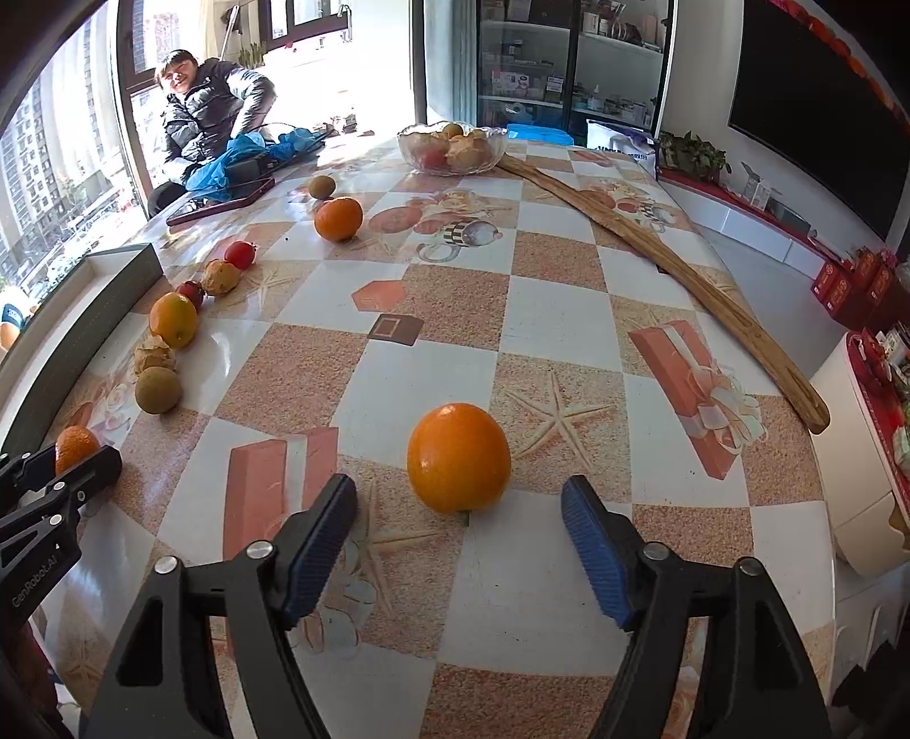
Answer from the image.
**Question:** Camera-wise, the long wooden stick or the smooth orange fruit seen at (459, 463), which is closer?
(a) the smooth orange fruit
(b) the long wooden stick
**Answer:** (a) the smooth orange fruit

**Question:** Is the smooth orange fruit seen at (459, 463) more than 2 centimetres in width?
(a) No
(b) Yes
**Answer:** (b) Yes

